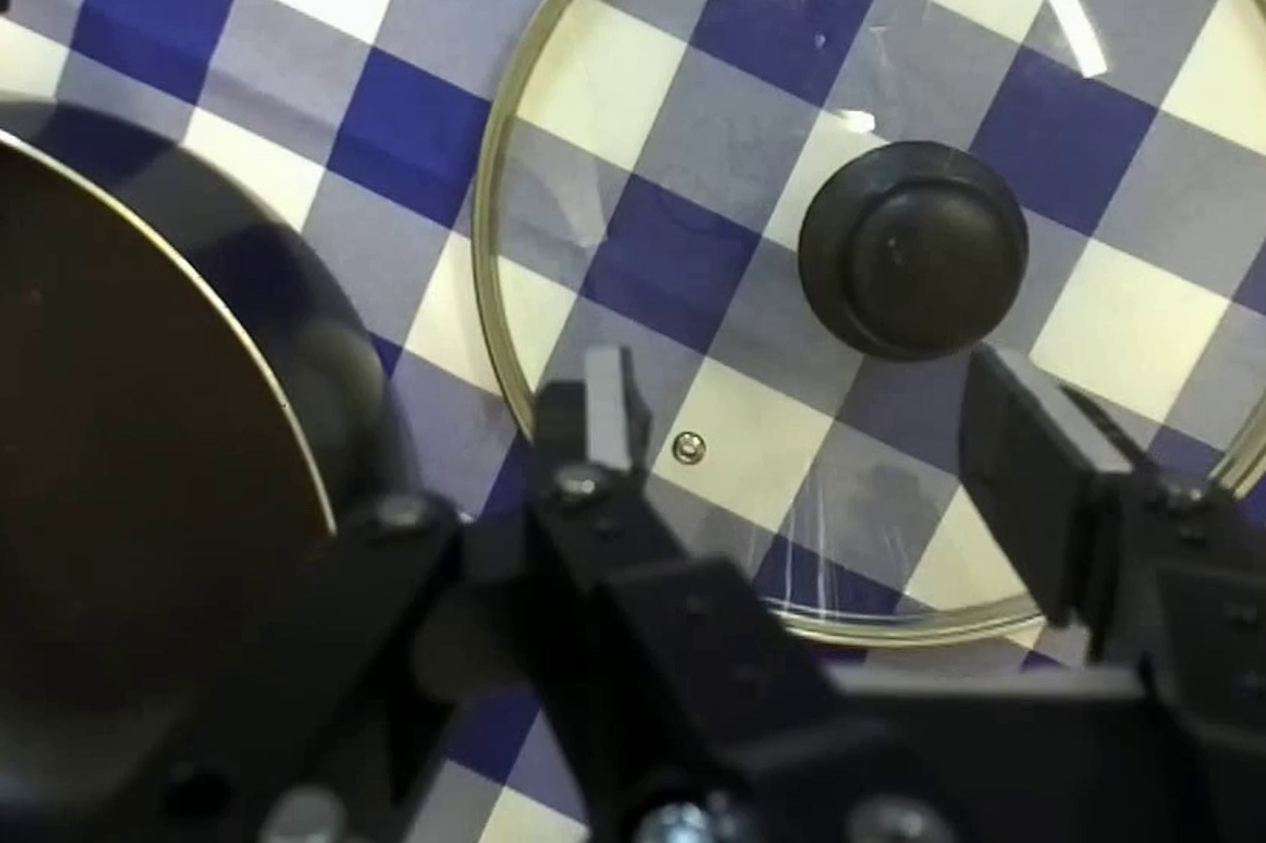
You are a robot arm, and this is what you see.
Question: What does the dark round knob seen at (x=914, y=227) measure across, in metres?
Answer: Approximately 0.058m.

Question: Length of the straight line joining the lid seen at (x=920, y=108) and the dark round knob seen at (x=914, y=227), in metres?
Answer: Approximately 0.060m.

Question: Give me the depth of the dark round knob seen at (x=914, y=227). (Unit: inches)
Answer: Approximately 11.2in.

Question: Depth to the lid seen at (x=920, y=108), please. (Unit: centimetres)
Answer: Approximately 32.9cm.

